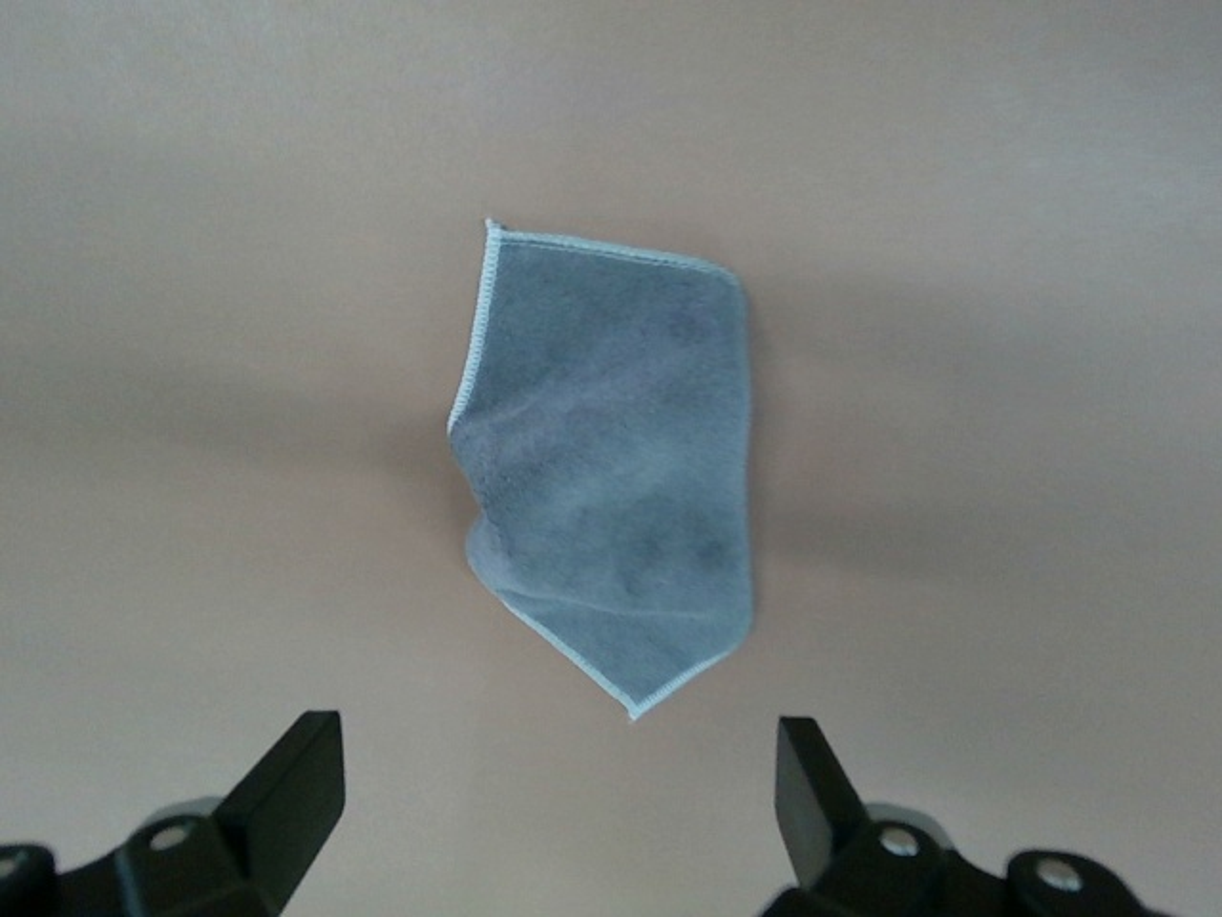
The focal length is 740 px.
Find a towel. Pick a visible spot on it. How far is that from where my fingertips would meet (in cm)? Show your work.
Where the fingertips would meet: at (567, 730), depth ≈ 16.4 cm
Towel: at (600, 415), depth ≈ 33.3 cm
Forward = object depth - fingertip depth = 33.3 - 16.4 = 16.9 cm
Right of the fingertips ≈ 0.4 cm
Down from the fingertips ≈ -8.0 cm
Distance = √(forward² + right² + down²) = √(16.9² + 0.4² + (-8.0)²) = 18.7 cm
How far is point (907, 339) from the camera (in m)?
0.332
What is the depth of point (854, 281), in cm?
32.2
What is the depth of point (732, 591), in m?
0.371
